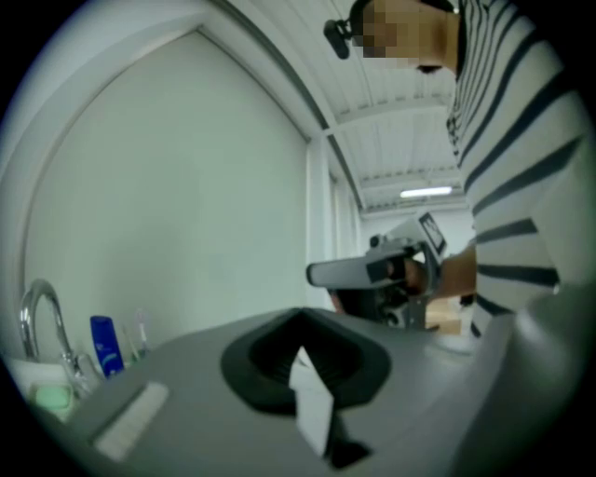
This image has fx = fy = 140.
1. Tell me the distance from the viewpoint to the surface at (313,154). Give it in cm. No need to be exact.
142 centimetres
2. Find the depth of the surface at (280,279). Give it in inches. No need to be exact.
36 inches
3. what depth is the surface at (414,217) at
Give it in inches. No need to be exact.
5 inches
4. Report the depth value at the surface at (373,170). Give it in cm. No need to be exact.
236 centimetres
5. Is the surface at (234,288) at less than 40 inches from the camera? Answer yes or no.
yes
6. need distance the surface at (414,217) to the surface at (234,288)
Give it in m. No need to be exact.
0.69 metres
